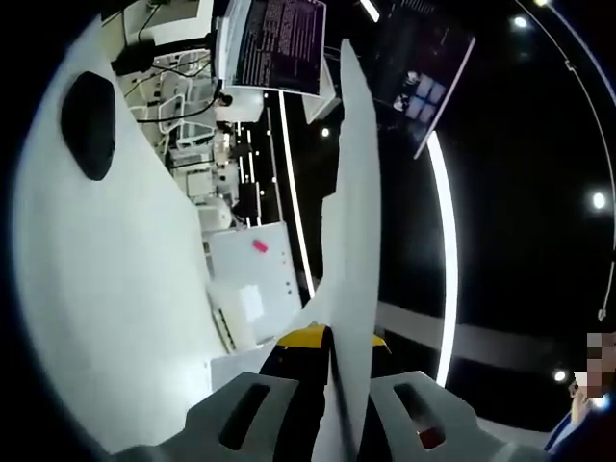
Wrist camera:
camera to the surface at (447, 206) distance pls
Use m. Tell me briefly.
Roughly 1.56 m from the viewpoint.

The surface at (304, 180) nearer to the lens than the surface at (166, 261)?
no

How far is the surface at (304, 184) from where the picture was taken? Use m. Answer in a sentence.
It's about 4.33 m away.

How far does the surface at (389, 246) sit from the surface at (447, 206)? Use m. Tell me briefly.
Best guess: 1.28 m.

